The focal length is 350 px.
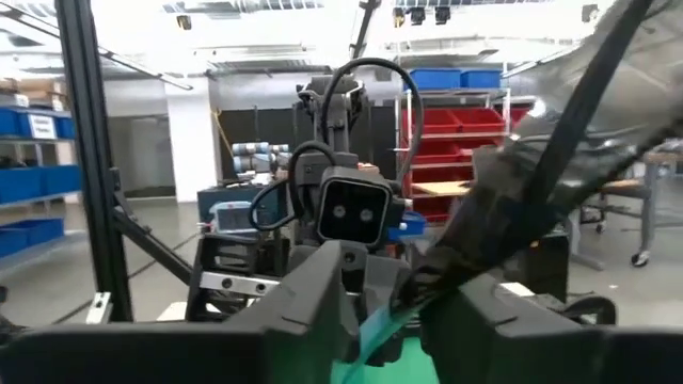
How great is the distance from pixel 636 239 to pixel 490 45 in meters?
2.803

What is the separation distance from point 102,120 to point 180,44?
428.4 cm

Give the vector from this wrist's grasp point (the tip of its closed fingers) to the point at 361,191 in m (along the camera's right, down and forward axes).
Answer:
(0.002, -0.020, 0.125)

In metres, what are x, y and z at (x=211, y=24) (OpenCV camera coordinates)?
(-1.456, -1.885, 3.821)

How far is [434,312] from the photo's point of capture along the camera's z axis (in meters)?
0.087

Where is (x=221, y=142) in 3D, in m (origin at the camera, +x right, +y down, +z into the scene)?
(-1.666, -0.700, 4.742)

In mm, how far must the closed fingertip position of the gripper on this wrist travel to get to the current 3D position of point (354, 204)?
127

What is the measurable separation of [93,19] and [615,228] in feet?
16.646

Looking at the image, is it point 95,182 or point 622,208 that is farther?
point 622,208

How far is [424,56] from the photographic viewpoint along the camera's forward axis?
445.4cm

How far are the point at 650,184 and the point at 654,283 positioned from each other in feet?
2.789

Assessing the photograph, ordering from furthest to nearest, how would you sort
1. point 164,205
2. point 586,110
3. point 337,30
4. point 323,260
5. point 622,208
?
point 164,205 > point 337,30 > point 622,208 > point 323,260 > point 586,110

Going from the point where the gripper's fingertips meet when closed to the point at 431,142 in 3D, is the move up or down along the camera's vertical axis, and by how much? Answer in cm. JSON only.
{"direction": "up", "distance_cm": 54.2}

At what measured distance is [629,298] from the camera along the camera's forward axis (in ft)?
7.954

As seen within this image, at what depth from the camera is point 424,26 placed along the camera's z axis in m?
4.174

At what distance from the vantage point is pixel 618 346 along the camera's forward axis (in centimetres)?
3.7

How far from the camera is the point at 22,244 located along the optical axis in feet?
10.610

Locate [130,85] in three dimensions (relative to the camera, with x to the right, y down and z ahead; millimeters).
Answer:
(-2874, -1458, 4649)

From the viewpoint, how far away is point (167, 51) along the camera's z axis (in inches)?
168.11

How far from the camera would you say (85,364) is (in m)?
0.035

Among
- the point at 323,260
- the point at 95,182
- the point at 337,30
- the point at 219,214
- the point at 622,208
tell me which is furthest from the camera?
the point at 337,30

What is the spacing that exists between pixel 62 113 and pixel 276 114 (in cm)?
220.7

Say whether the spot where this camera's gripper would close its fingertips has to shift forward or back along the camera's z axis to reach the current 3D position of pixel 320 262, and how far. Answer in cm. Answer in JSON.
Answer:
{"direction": "back", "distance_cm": 2.4}

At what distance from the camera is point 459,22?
13.652 feet

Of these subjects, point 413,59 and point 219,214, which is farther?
point 413,59

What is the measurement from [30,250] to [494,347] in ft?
14.481
